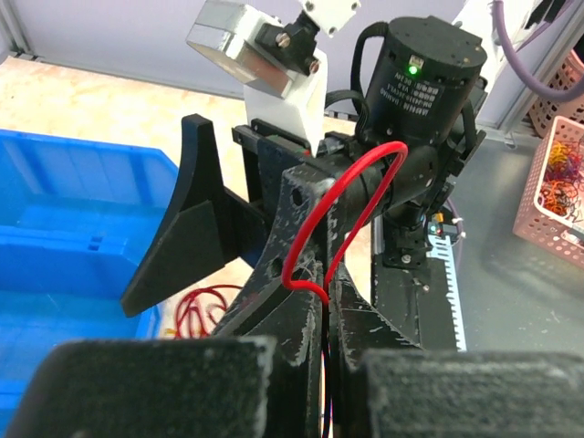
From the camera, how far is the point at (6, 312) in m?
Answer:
about 0.497 metres
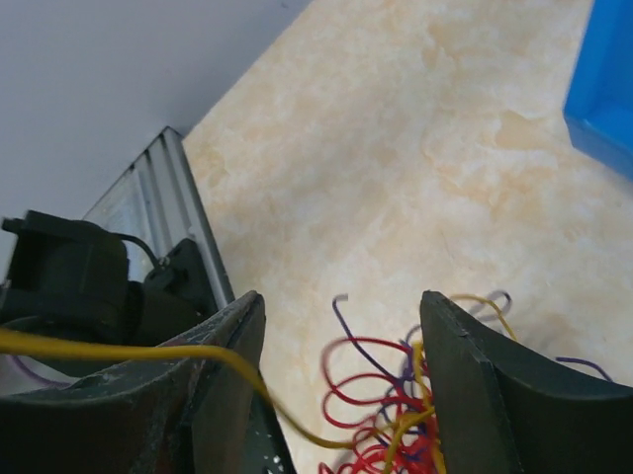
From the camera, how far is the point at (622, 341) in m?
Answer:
about 0.186 metres
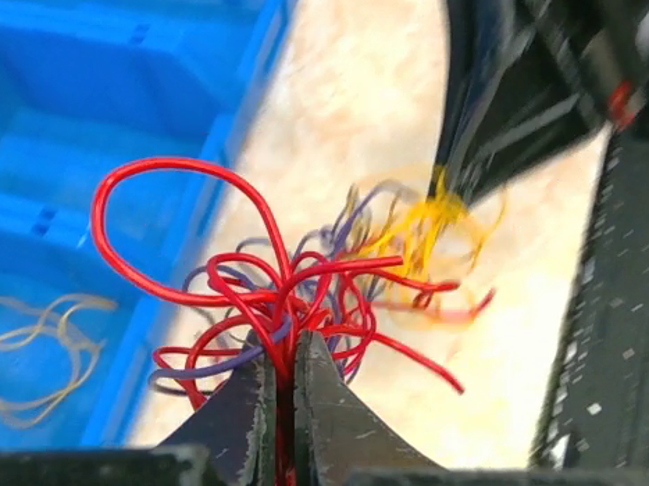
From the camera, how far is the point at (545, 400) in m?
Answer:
about 0.405 metres
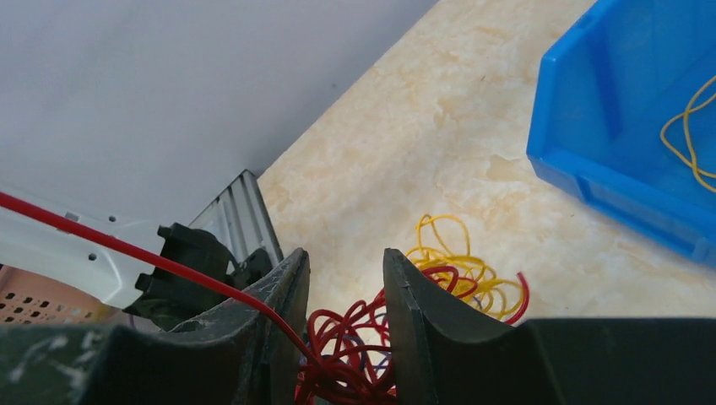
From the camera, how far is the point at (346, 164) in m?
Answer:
about 0.480 metres
